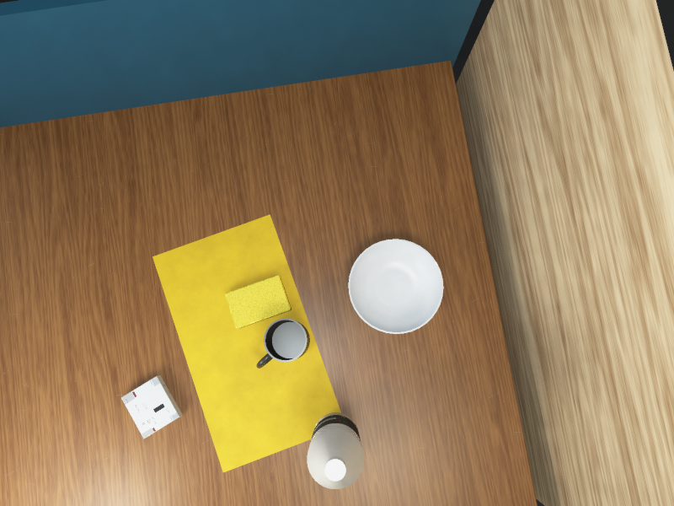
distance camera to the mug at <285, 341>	118 centimeters
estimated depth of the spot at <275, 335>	118 centimeters
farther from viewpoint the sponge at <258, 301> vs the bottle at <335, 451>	The sponge
